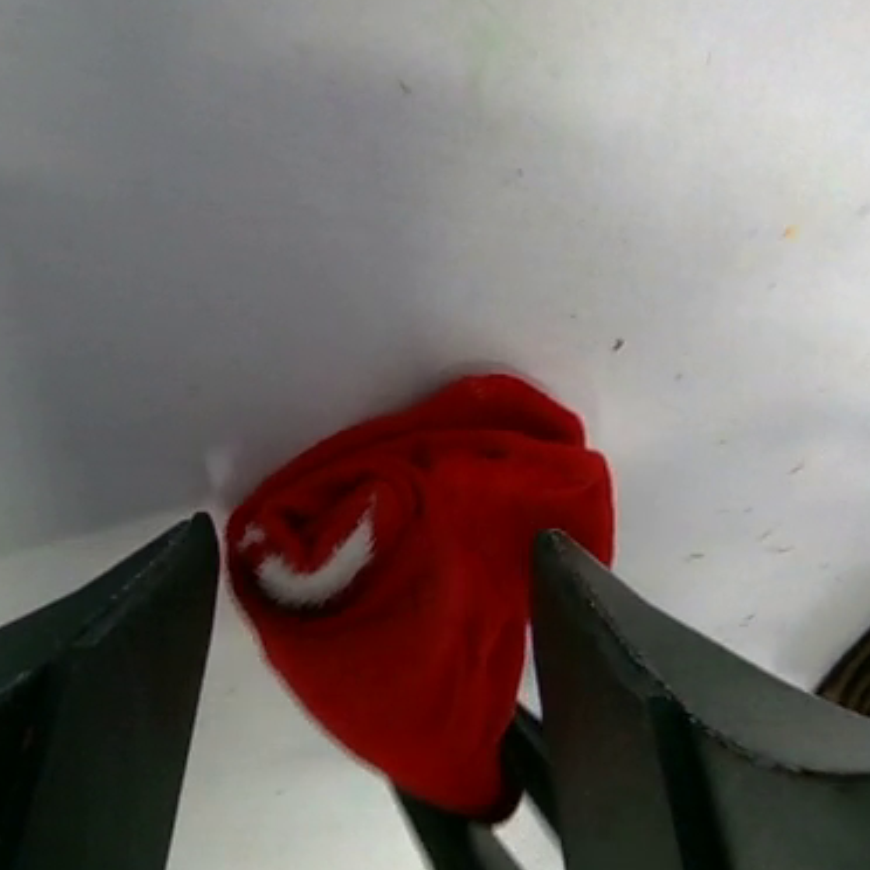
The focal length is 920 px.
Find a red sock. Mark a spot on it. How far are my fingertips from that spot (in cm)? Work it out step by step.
Where the fingertips would meet: pixel (371, 545), depth ≈ 14.9 cm
Red sock: pixel (377, 557), depth ≈ 15.4 cm
Ahead = object depth - fingertip depth = 15.4 - 14.9 = 0.5 cm
Right of the fingertips ≈ 0.1 cm
Down from the fingertips ≈ 0.3 cm
Total distance = √(ahead² + right² + down²) = √(0.5² + 0.1² + 0.3²) = 0.6 cm
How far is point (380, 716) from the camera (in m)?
0.162
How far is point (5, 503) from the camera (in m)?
0.139
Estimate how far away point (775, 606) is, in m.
0.319
